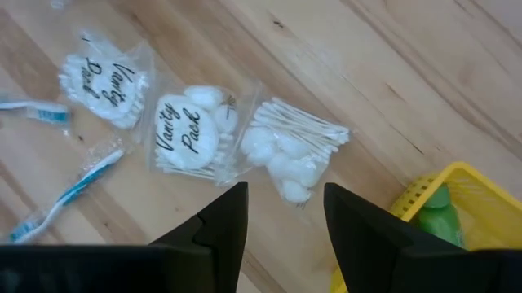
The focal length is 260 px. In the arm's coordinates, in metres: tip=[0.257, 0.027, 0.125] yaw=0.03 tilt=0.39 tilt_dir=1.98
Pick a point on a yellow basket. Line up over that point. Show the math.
Yellow basket: pixel (488, 207)
Where the gripper would land: (294, 169)
Error right in the picture ~ 0.145 m
Error up in the picture ~ -0.027 m
Picture right, in the arm's axes = (cos(yaw), sin(yaw)) = (cos(0.03), sin(0.03)) = (1.000, 0.030)
Picture up, in the arm's axes = (-sin(yaw), cos(yaw)) = (-0.030, 1.000)
Move = error right * picture right + error up * picture up = 0.145 * (1.000, 0.030) + (-0.027) * (-0.030, 1.000) = (0.146, -0.023) m
New position = tip + move = (0.257, 0.027) + (0.146, -0.023) = (0.403, 0.004) m
Length of the move = sqrt(0.146**2 + (-0.023)**2) = 0.148 m
Lined up before the move (within 0.02 m)? 0.148 >= 0.02, so no
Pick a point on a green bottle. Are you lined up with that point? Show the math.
Green bottle: pixel (437, 220)
Where the gripper would land: (294, 169)
Error right in the picture ~ 0.109 m
Error up in the picture ~ -0.038 m
Picture right, in the arm's axes = (cos(yaw), sin(yaw)) = (cos(0.03), sin(0.03)) = (1.000, 0.030)
Picture up, in the arm's axes = (-sin(yaw), cos(yaw)) = (-0.030, 1.000)
Move = error right * picture right + error up * picture up = 0.109 * (1.000, 0.030) + (-0.038) * (-0.030, 1.000) = (0.110, -0.035) m
New position = tip + move = (0.257, 0.027) + (0.110, -0.035) = (0.367, -0.008) m
Length of the move = sqrt(0.110**2 + (-0.035)**2) = 0.115 m
Lined up (within 0.02 m)? 0.115 >= 0.02, so no
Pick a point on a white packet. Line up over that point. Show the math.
White packet: pixel (106, 77)
Where the gripper would land: (294, 169)
Error right in the picture ~ -0.167 m
Error up in the picture ~ 0.081 m
Picture right, in the arm's axes = (cos(yaw), sin(yaw)) = (cos(0.03), sin(0.03)) = (1.000, 0.030)
Picture up, in the arm's axes = (-sin(yaw), cos(yaw)) = (-0.030, 1.000)
Move = error right * picture right + error up * picture up = -0.167 * (1.000, 0.030) + 0.081 * (-0.030, 1.000) = (-0.169, 0.076) m
New position = tip + move = (0.257, 0.027) + (-0.169, 0.076) = (0.088, 0.103) m
Length of the move = sqrt((-0.169)**2 + 0.076**2) = 0.185 m
Lined up before the move (within 0.02 m)? 0.185 >= 0.02, so no
